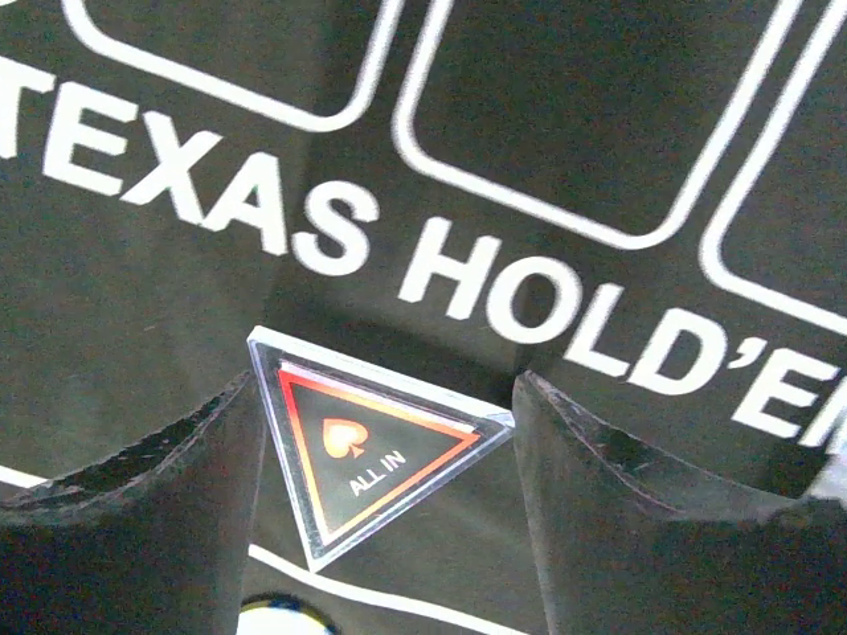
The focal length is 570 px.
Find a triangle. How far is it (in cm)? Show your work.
Pixel: (377, 435)
Opposite edges: (278, 451), (471, 399)
Apparent span = √((471 - 278)² + (451 - 399)²) = 200 px
True span ≈ 5.6 cm
Depth = focal length × true span / apparent span = 570 × 5.6 / 200 = 16.0 cm
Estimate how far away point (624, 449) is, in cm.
9.3
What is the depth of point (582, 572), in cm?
9.2
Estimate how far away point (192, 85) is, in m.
0.131
